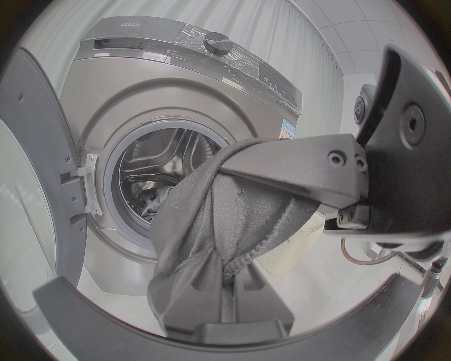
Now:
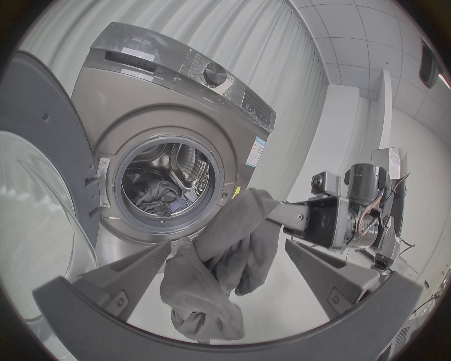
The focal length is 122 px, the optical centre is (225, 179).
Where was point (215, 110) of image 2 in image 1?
[224, 83]
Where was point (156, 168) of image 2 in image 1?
[169, 174]
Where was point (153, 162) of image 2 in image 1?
[165, 167]
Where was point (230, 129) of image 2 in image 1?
[248, 108]
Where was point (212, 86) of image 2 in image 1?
[216, 56]
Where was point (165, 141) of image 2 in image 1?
[162, 126]
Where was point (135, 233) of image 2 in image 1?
[135, 249]
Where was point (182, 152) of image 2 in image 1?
[198, 155]
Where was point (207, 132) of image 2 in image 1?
[218, 112]
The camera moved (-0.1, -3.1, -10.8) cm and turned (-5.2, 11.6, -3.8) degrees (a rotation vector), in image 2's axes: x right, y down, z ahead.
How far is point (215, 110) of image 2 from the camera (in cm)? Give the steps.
Same point in image 1: (224, 83)
Lens distortion: too large to triangulate
Depth ~ 29.5 cm
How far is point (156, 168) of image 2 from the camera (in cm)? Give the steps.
Same point in image 1: (169, 174)
Lens distortion: too large to triangulate
Depth ~ 55.2 cm
